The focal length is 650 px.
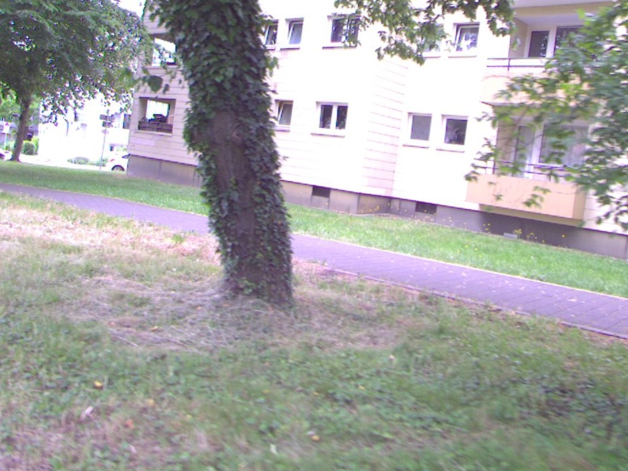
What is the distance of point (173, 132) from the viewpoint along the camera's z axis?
1040 inches

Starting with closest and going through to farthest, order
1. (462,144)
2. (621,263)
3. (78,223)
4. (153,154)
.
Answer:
(78,223) → (621,263) → (462,144) → (153,154)

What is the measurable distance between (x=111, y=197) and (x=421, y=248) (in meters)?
8.36

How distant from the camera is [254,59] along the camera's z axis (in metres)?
5.13

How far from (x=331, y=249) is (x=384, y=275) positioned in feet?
7.27

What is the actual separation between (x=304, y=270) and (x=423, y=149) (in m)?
11.8

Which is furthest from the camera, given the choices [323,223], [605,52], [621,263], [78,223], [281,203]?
[323,223]

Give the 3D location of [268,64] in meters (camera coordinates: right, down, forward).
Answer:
(-0.37, -1.35, 5.33)

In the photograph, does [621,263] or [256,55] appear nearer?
[256,55]

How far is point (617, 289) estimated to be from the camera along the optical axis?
9266 mm

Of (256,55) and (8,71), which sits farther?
(8,71)

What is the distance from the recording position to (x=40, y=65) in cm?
2586

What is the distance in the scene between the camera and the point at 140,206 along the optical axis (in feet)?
48.6

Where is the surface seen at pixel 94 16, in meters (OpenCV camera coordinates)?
(-6.61, -6.37, 19.93)

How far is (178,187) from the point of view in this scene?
23002mm

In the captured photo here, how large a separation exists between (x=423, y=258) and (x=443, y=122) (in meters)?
9.17

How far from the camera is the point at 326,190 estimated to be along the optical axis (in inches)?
806

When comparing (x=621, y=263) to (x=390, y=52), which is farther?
(x=621, y=263)

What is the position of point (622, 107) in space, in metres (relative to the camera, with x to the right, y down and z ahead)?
(1.53, -0.61, 3.09)

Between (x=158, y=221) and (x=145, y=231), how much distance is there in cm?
210

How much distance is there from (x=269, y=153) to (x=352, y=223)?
1112 cm

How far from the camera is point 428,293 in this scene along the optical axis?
24.6 ft

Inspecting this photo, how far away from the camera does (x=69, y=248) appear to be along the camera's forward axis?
7.68 m
